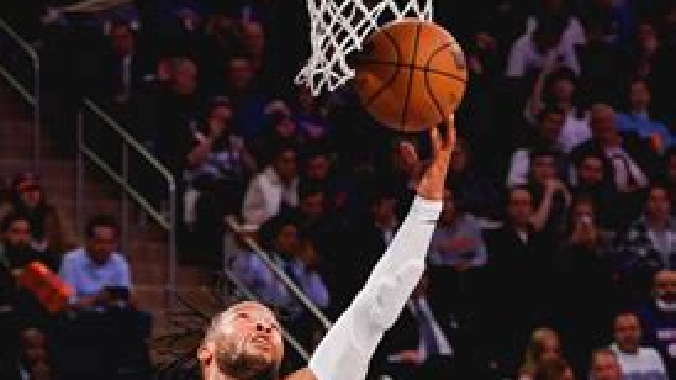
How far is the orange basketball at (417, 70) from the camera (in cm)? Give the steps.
Edge pixels: (410, 18), (410, 136)
True span ≈ 30.7 cm
Span in pixels = 136 - 18 = 118 px
Focal length ≈ 2890 px
Depth = focal length * true span / span in pixels = 2890 * 30.7 / 118 = 751.9 cm
